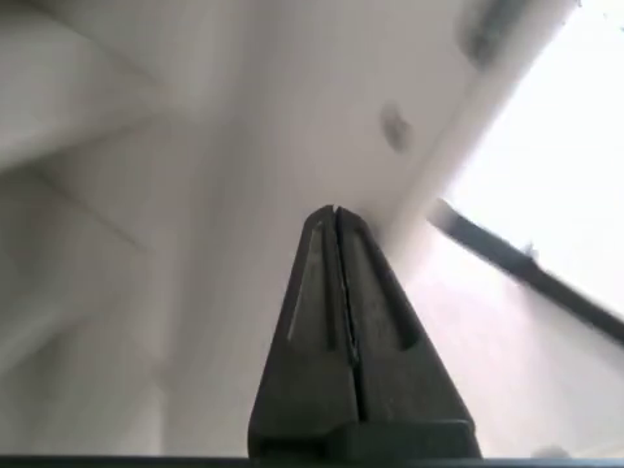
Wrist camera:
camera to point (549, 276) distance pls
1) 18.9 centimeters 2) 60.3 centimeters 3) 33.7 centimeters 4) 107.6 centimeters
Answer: 4
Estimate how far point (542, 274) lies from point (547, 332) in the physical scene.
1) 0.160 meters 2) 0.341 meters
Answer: 1
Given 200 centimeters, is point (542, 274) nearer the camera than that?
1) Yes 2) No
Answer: 1
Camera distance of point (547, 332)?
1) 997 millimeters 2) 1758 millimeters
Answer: 1
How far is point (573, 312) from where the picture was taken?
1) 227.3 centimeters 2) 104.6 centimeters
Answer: 2
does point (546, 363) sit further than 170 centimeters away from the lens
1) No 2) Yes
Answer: 1
